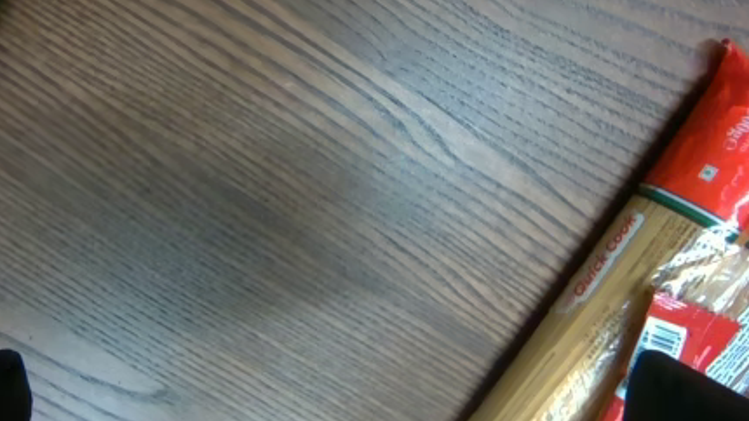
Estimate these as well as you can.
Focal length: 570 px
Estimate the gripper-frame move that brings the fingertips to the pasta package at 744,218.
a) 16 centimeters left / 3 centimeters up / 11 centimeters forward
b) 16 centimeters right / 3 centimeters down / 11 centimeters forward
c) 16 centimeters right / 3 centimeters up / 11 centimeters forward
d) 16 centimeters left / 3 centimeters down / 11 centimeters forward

b

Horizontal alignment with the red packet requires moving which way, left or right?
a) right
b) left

a

